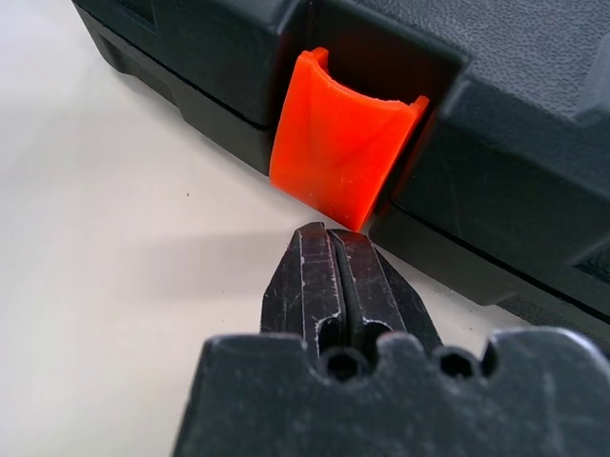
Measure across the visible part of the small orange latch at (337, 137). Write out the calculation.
Real size ≈ 2.6 cm
Opposite edges: (281, 109), (393, 165)
Size in the image = √((393 - 281)² + (165 - 109)²) = 125 px
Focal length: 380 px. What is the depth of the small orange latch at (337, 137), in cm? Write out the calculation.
Depth = focal length × real size / size in the image = 380 × 2.6 / 125 = 7.9 cm
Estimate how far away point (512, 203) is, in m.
0.067
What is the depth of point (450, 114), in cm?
6.3
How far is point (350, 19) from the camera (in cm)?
6.9
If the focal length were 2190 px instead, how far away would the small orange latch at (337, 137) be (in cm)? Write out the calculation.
Depth = focal length × real size / size in the image = 2190 × 2.6 / 125 = 45.6 cm
